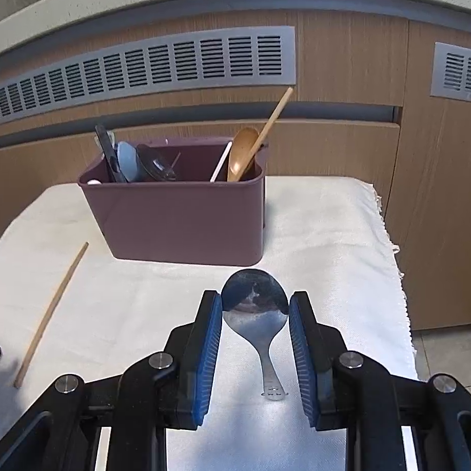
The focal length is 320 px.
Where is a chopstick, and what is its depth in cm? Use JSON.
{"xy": [58, 294], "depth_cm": 29.3}
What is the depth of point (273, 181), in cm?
45.0
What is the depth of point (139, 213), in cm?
29.1
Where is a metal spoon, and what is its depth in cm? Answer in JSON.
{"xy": [255, 301], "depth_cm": 11.8}
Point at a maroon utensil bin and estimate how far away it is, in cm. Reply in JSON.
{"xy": [189, 220], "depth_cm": 29.0}
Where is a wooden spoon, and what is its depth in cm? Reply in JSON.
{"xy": [237, 162], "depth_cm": 31.0}
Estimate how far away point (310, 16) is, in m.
0.33
